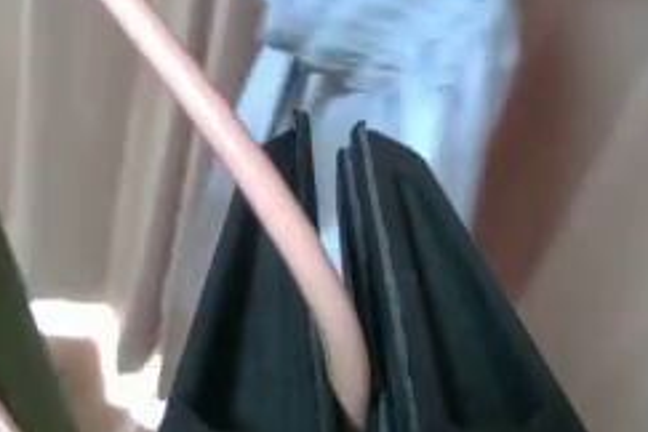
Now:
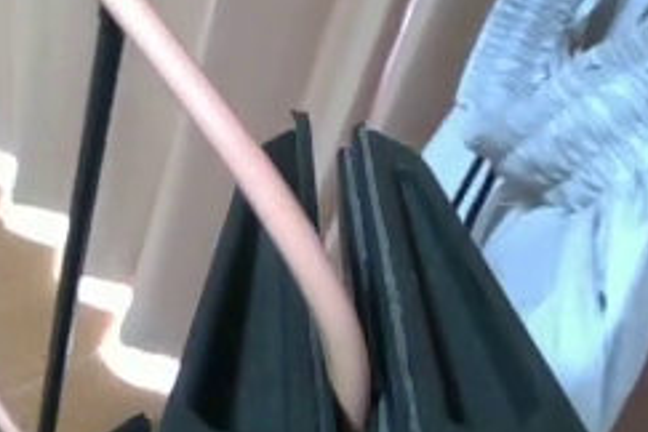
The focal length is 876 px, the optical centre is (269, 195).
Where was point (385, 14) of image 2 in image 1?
out of view
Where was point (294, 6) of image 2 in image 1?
out of view
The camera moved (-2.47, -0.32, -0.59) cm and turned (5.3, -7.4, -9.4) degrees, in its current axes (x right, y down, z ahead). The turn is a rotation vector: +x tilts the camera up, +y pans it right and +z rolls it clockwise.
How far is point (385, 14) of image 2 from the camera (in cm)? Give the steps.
Same point in image 1: out of view, so can't triangulate
Depth by eye: about 76.1 cm
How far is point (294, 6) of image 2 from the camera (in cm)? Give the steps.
Same point in image 1: out of view, so can't triangulate
Depth by eye: about 81.4 cm
